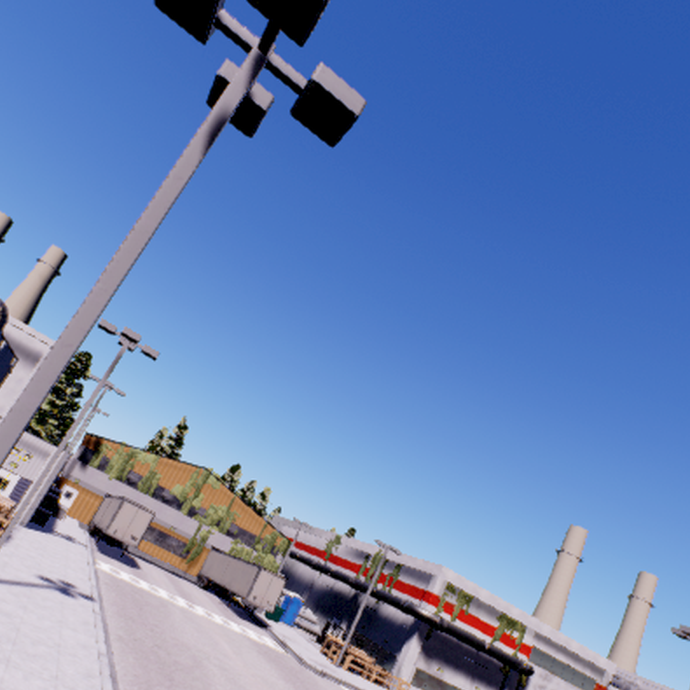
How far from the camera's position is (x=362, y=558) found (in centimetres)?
5877

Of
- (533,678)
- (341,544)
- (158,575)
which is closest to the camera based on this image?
(158,575)

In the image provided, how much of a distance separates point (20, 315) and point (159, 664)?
64.3m

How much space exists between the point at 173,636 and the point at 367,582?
33508mm

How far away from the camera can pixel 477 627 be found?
157 ft

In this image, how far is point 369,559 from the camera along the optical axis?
5747 centimetres

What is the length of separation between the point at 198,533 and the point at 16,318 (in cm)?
3862

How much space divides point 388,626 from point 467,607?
287 inches

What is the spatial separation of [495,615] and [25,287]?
2677 inches

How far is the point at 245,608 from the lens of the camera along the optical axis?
47414mm

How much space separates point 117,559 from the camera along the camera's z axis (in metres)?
39.1

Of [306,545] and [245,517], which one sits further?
[306,545]

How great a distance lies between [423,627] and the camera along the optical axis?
148ft

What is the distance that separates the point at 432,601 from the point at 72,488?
115 ft

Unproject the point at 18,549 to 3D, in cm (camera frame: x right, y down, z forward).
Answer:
(-1558, 982, 2465)

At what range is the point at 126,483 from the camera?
175 feet

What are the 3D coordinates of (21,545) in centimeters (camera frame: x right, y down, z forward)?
(-1610, 1009, 2578)

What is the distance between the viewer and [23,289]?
71760 mm

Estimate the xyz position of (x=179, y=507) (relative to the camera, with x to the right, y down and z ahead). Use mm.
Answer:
(-17203, 17028, 54974)

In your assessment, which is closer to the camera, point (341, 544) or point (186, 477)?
point (186, 477)

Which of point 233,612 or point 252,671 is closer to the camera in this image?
point 252,671

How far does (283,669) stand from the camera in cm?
2999

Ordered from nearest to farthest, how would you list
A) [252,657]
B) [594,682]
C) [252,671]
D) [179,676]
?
[179,676] < [252,671] < [252,657] < [594,682]
